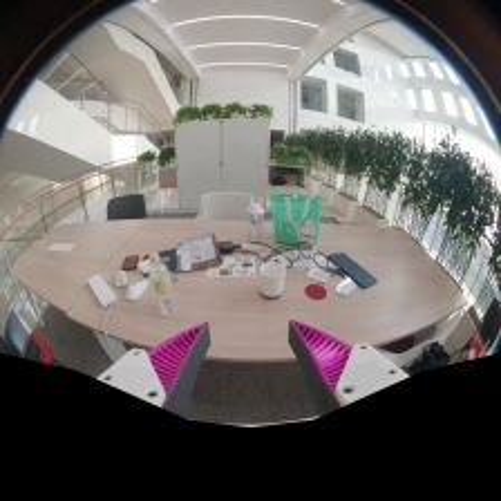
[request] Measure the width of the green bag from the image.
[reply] 0.236m
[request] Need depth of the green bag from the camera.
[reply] 0.975m
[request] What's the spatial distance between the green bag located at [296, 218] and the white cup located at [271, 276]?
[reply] 0.448m
